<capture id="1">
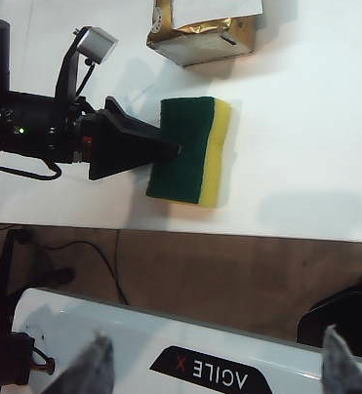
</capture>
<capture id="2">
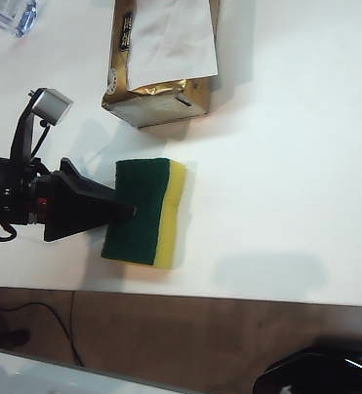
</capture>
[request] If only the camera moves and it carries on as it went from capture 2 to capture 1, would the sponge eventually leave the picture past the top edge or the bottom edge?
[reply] The top edge
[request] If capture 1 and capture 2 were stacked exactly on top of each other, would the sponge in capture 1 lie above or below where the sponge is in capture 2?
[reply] Above
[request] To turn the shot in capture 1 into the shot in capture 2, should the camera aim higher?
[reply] Yes
